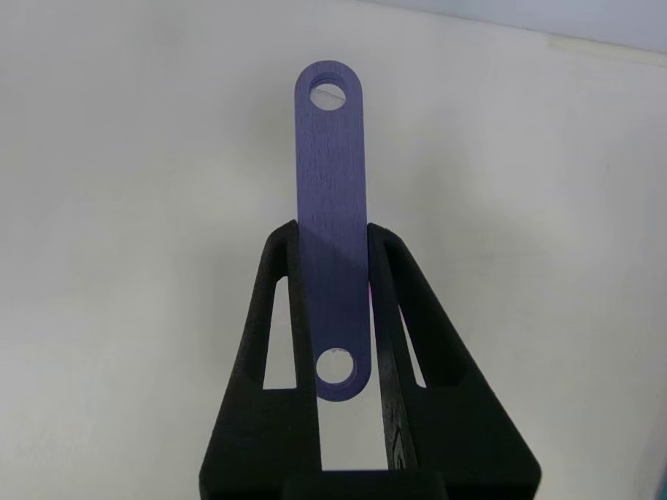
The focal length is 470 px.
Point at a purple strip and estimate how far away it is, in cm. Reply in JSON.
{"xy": [330, 130], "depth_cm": 11.7}
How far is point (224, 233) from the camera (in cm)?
19.8
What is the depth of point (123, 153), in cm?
20.1
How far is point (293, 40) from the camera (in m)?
0.209
